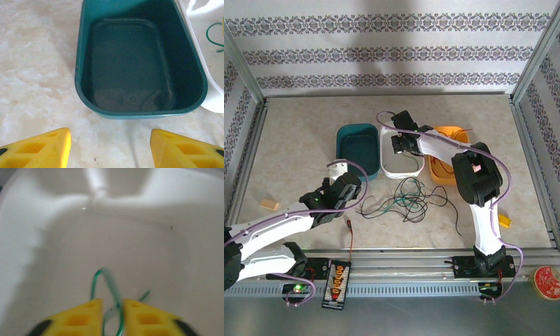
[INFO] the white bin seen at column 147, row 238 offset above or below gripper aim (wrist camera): 27 millimetres up
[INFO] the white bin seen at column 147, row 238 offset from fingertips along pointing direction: 61 millimetres
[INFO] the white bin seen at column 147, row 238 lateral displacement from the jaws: 34 millimetres right
